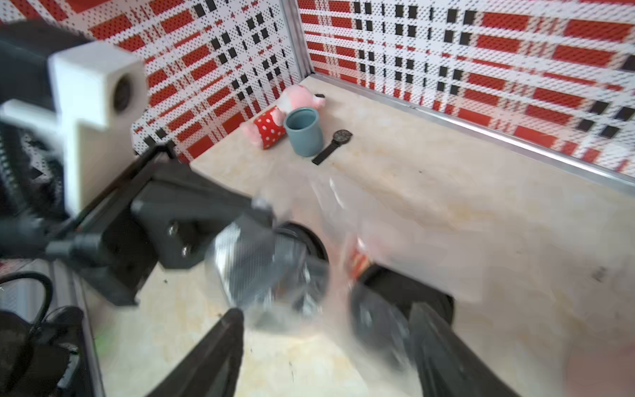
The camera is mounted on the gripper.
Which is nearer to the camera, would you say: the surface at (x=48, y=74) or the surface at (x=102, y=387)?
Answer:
surface at (x=48, y=74)
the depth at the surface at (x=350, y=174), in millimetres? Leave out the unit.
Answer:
483
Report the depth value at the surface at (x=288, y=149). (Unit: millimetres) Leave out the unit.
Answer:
567
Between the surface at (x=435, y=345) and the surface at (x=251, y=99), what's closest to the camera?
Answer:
surface at (x=435, y=345)
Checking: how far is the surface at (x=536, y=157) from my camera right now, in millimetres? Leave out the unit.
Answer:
409
